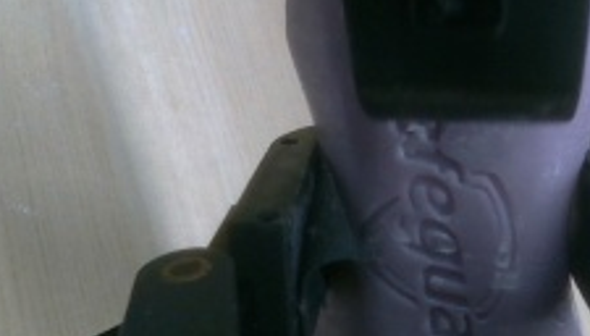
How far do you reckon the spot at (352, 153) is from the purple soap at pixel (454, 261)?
Looks like 0.7in.
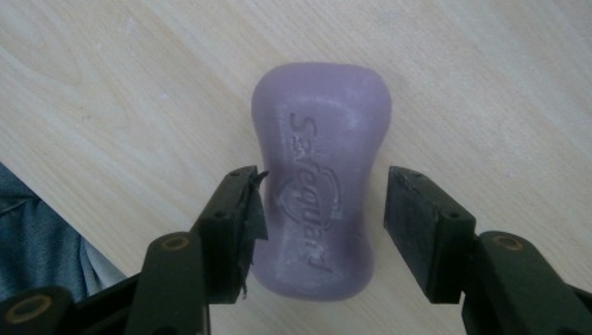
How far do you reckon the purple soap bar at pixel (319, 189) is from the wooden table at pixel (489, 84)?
Looks like 3.2in.
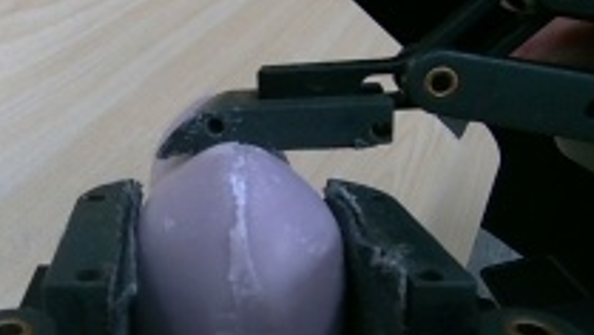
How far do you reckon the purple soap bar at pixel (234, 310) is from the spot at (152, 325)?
Looks like 0.5in.
